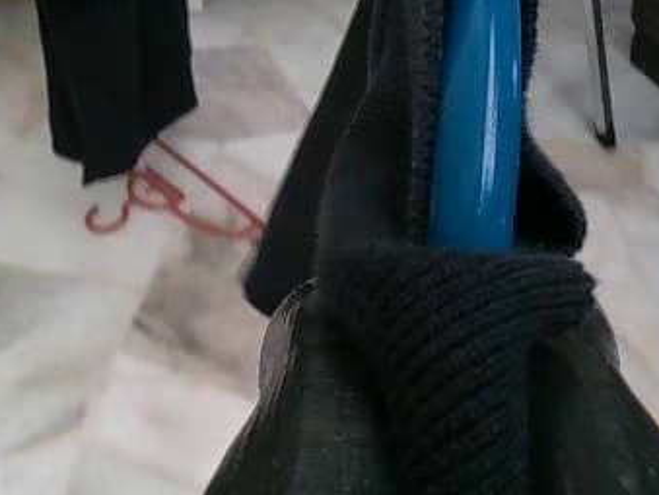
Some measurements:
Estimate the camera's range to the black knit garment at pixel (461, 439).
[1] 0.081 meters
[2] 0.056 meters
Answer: 2
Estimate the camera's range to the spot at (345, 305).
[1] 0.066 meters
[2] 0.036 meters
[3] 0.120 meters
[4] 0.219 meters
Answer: 1
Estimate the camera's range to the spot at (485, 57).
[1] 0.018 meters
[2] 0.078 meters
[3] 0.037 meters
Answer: 2
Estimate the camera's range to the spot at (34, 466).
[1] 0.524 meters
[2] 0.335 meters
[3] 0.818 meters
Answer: 3
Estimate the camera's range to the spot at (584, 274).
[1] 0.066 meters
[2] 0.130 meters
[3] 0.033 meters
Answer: 1
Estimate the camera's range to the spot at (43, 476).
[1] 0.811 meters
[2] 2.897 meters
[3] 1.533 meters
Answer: 1
